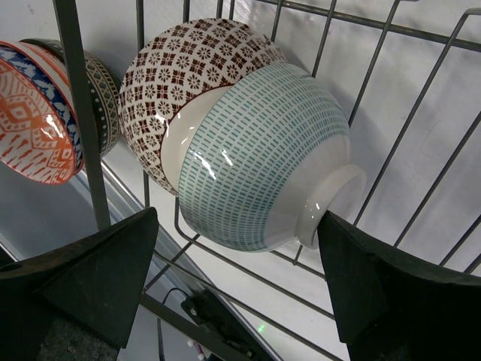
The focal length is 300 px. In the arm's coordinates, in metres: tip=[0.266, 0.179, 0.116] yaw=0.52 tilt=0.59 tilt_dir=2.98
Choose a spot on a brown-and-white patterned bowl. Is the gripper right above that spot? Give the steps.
Brown-and-white patterned bowl: pixel (203, 56)
Where the gripper would land: (235, 215)
Gap right in the image ≈ -0.026 m
Gap up in the image ≈ 0.071 m
Image right, in the arm's axes = (cos(yaw), sin(yaw)) = (cos(0.52), sin(0.52)) = (0.868, 0.497)
Image up, in the arm's axes = (-sin(yaw), cos(yaw)) = (-0.497, 0.868)
Move = gap right * image right + gap up * image up = -0.026 * (0.868, 0.497) + 0.071 * (-0.497, 0.868) = (-0.058, 0.049) m
Target = tip + move = (0.266, 0.179) + (-0.058, 0.049) = (0.208, 0.228) m
Distance to move = sqrt((-0.058)^2 + 0.049^2) = 0.076 m
Lined up (within 0.02 m)? 0.076 >= 0.02, so no
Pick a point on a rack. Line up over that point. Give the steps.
Rack: pixel (64, 15)
Where the gripper would land: (235, 215)
Gap right in the image ≈ -0.075 m
Gap up in the image ≈ 0.088 m
Image right, in the arm's axes = (cos(yaw), sin(yaw)) = (cos(0.52), sin(0.52)) = (0.868, 0.497)
Image up, in the arm's axes = (-sin(yaw), cos(yaw)) = (-0.497, 0.868)
Move = gap right * image right + gap up * image up = -0.075 * (0.868, 0.497) + 0.088 * (-0.497, 0.868) = (-0.109, 0.039) m
Target = tip + move = (0.266, 0.179) + (-0.109, 0.039) = (0.157, 0.218) m
Distance to move = sqrt((-0.109)^2 + 0.039^2) = 0.116 m
Lined up to begin with (within 0.02 m)? 0.116 >= 0.02, so no
